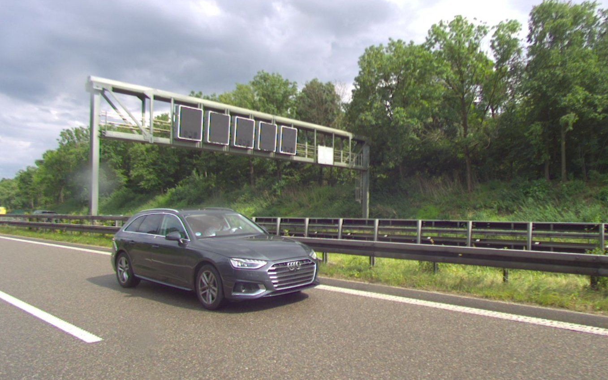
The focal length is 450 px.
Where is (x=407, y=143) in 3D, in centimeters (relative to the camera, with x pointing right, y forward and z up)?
(965, 4083, 419)

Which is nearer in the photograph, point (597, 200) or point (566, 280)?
point (566, 280)

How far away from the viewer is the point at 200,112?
26.5m

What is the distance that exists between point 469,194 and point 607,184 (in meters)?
10.1

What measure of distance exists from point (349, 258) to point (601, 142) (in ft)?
106

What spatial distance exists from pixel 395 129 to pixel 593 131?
15.6 m

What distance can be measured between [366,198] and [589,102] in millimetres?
18405

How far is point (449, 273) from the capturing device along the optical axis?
8.12 meters

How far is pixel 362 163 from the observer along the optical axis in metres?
44.2

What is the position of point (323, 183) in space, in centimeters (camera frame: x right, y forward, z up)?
(249, 5648, 79)

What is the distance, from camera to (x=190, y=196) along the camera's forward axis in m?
67.5

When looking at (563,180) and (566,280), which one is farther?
(563,180)

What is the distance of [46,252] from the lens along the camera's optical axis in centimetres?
1580

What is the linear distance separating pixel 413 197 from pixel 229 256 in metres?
34.2

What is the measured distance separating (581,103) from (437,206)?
1320 centimetres

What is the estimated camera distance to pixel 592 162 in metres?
32.4

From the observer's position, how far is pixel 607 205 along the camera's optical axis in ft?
92.6

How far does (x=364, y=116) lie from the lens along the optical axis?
3761 cm

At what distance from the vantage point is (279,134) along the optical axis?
3100cm

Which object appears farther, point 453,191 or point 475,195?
point 453,191

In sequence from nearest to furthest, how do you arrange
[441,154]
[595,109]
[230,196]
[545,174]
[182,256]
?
[182,256] → [595,109] → [545,174] → [441,154] → [230,196]

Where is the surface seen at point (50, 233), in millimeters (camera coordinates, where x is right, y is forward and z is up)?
(-13490, 24948, -2259)

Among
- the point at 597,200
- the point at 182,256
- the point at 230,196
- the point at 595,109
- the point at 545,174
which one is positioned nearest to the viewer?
the point at 182,256
